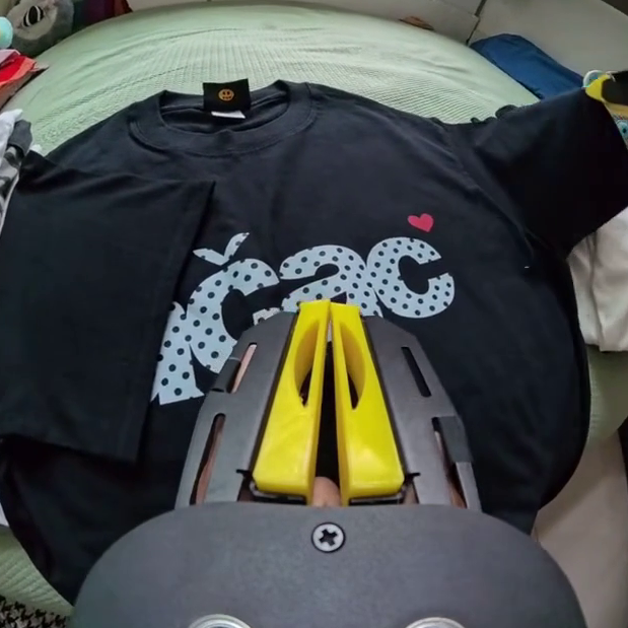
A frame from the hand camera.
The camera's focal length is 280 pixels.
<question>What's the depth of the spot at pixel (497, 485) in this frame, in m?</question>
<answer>0.178 m or so.</answer>
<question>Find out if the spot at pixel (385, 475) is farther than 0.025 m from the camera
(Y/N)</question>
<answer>Y</answer>
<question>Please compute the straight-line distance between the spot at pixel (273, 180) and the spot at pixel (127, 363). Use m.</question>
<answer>It comes to 0.215 m.</answer>
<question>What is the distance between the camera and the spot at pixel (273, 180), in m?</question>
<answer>Roughly 0.271 m.</answer>
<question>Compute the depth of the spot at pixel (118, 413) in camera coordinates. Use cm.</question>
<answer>Close to 17.2 cm.</answer>
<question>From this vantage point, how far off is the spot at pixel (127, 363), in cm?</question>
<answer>Its depth is about 18.7 cm.</answer>
